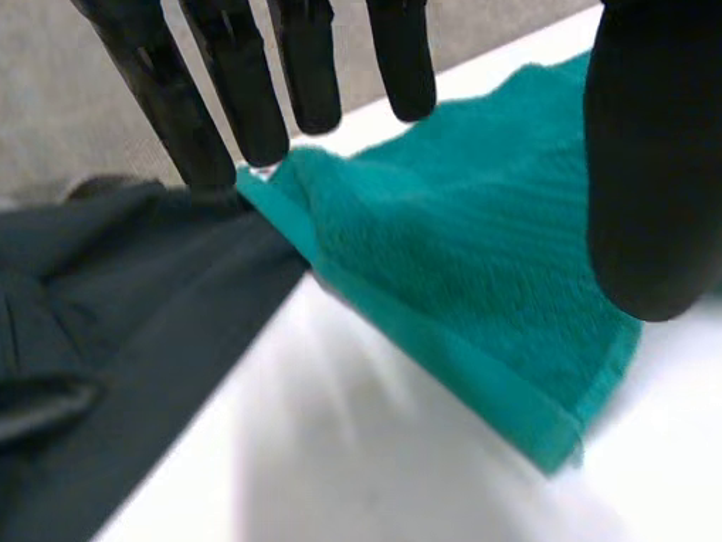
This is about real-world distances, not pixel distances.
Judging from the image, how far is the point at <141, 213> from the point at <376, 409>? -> ~231 mm
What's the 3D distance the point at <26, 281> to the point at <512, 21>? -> Just about 656 mm.
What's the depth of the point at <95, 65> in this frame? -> It's 618 mm away.
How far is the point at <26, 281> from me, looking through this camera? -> About 291 mm from the camera.
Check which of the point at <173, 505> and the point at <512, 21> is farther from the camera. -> That's the point at <512, 21>.
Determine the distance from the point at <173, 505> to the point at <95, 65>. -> Looks like 553 mm.
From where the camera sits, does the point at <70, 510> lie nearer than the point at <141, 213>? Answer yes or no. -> yes
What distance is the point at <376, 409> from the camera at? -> 220 mm or so.
